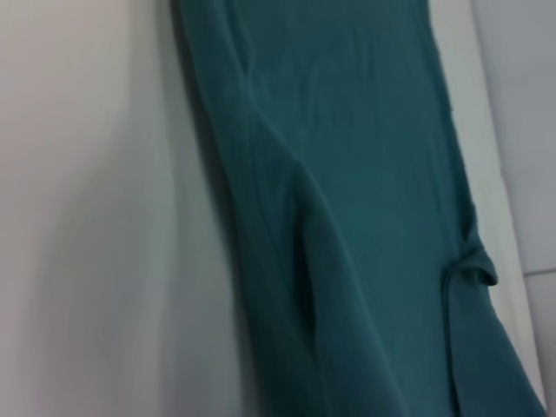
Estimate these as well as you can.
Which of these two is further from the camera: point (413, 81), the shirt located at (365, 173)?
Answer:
Point (413, 81)
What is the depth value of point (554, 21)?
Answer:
97.1cm
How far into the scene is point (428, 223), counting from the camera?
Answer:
51.1cm
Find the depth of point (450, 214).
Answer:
57.5cm
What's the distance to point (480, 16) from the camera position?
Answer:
106.1cm
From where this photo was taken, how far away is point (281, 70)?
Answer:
33.6cm
